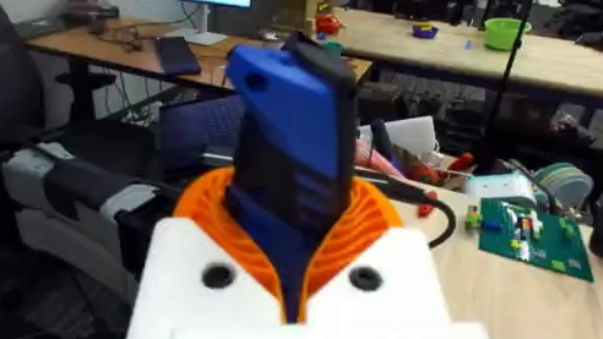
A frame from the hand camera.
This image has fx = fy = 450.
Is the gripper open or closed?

The gripper appears to be closed, or nearly so, around a blue and black object.

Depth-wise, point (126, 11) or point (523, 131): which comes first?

point (523, 131)

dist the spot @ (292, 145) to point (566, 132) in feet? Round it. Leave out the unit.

9

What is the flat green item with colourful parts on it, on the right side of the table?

It looks like a circuit board with electronic components on it.

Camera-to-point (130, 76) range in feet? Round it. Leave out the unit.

10

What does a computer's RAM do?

RAM temporarily holds the data and programs that the computer is currently using.

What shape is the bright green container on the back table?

It is round, like a bowl or tub.

